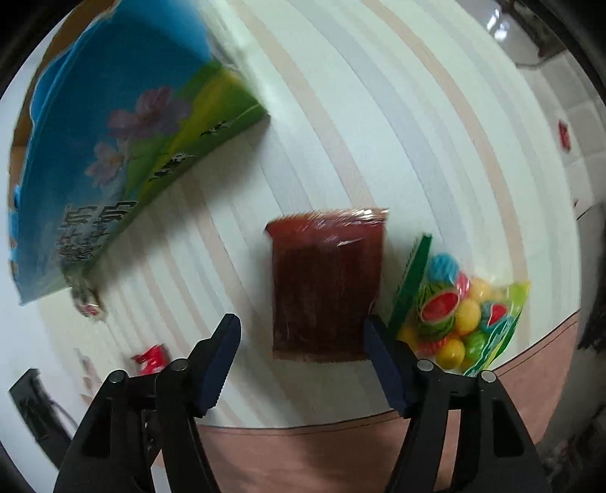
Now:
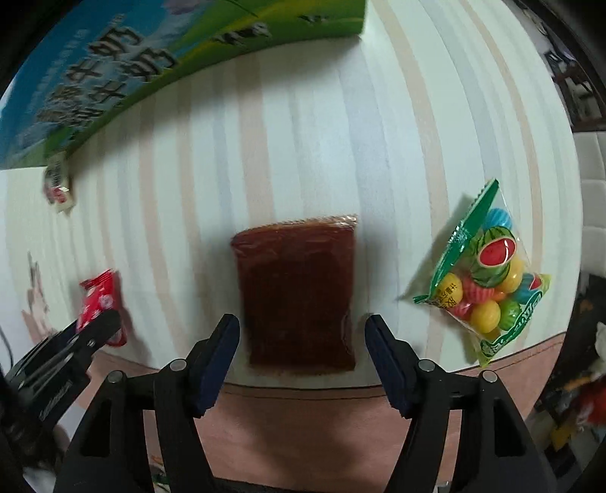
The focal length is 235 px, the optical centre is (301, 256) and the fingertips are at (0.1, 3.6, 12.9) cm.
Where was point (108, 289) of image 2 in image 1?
[159, 361]
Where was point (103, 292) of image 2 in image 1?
[156, 364]
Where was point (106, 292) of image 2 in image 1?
[158, 364]
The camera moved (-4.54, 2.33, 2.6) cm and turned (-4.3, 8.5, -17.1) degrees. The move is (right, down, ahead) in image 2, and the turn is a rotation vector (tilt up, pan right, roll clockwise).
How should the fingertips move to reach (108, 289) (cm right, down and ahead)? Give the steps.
In image 1: (159, 361)
Lens distortion: too large to triangulate
Depth ≈ 12.7 cm
Right of the camera ≈ -14.2 cm
Down from the camera ≈ 2.4 cm
From the fingertips = (right, down, depth) - fingertips = (-14.2, 2.4, 12.7) - (0.1, 3.6, 12.9) = (-14.3, -1.2, -0.2) cm
Is that point where the fingertips would close? no
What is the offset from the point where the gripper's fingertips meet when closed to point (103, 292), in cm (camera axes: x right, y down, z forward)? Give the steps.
In image 1: (156, 364)
Lens distortion: too large to triangulate
Depth ≈ 12.4 cm
Right of the camera ≈ -14.5 cm
Down from the camera ≈ 2.6 cm
From the fingertips = (right, down, depth) - fingertips = (-14.5, 2.6, 12.4) - (0.1, 3.6, 12.9) = (-14.6, -1.0, -0.5) cm
Is that point where the fingertips would close? no
